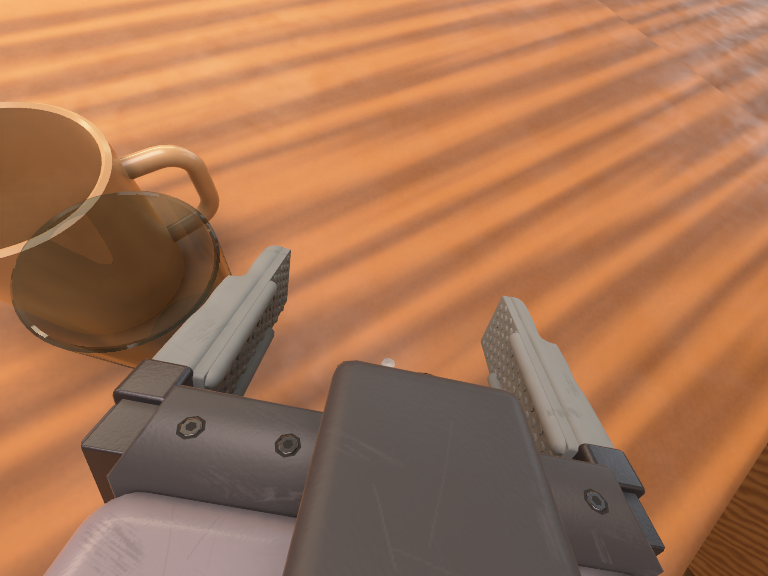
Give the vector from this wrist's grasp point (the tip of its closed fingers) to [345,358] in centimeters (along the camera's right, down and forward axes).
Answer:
(-2.9, 4.2, 6.8)

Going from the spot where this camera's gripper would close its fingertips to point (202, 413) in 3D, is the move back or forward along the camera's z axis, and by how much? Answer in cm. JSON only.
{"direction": "back", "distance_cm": 9.3}

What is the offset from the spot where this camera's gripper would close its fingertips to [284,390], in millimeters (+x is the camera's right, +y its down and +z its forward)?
(-65, 59, 55)

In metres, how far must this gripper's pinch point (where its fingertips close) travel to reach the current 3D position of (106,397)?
0.177

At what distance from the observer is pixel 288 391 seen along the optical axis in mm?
213

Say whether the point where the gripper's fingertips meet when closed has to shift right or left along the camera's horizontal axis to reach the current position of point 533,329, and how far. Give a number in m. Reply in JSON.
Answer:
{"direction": "right", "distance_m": 0.055}

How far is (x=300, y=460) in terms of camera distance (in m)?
0.062

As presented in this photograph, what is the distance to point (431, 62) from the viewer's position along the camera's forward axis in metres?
0.377

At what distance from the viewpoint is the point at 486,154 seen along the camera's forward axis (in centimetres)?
32.8

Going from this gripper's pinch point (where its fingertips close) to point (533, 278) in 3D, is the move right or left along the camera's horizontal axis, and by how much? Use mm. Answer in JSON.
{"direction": "right", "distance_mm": 116}

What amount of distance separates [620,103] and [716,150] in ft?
0.384

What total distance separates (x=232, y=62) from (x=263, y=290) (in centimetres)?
32.0

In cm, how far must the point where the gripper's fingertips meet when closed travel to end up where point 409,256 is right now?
11.4

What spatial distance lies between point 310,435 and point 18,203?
236mm

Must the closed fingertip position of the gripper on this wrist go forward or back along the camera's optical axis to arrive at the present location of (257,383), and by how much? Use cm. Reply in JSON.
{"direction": "forward", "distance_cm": 5.4}

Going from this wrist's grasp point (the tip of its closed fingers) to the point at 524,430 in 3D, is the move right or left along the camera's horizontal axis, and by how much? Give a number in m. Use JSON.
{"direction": "right", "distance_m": 0.017}

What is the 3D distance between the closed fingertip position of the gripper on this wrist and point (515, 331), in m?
0.055

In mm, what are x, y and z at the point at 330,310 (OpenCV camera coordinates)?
(-37, 16, 239)

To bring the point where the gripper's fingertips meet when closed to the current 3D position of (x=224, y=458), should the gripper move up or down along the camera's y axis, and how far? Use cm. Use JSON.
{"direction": "down", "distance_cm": 2.5}

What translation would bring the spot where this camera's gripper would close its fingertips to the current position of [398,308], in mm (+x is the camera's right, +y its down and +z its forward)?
(7, 10, 89)
